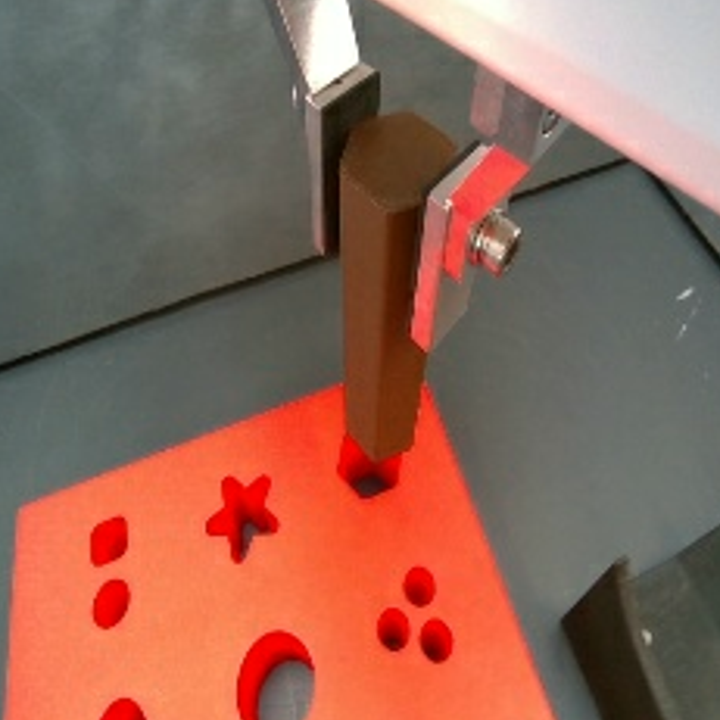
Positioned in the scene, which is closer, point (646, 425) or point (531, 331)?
point (646, 425)

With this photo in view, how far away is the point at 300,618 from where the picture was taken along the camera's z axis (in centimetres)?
23.0

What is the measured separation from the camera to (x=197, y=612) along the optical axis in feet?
0.760

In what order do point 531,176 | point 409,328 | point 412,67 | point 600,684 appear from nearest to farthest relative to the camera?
point 409,328
point 600,684
point 412,67
point 531,176

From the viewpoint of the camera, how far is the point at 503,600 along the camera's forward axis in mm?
233

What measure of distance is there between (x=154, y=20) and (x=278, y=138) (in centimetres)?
10.4

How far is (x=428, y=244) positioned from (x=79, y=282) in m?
0.326

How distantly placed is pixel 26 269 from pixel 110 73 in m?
0.121

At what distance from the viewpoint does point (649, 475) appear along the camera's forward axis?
12.34 inches

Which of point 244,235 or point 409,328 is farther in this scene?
point 244,235

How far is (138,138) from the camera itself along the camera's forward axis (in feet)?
1.152

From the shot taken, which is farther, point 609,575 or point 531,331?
point 531,331

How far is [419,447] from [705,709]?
176 millimetres

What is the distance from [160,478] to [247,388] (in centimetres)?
9.5

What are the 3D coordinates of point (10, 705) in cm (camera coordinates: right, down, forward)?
(-15.6, 11.6, 21.4)

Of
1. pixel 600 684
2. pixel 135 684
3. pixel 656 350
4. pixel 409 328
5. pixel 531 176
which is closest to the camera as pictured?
pixel 409 328

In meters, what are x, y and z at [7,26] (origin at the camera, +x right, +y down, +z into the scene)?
(-0.236, -0.168, 0.324)

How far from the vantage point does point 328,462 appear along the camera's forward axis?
266 millimetres

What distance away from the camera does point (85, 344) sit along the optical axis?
0.368 metres

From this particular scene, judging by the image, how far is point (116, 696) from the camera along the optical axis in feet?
0.707

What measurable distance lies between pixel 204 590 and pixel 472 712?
13.2 centimetres

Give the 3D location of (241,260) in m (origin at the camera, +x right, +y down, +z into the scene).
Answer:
(-0.092, -0.058, 0.381)

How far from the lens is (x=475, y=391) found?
345 mm
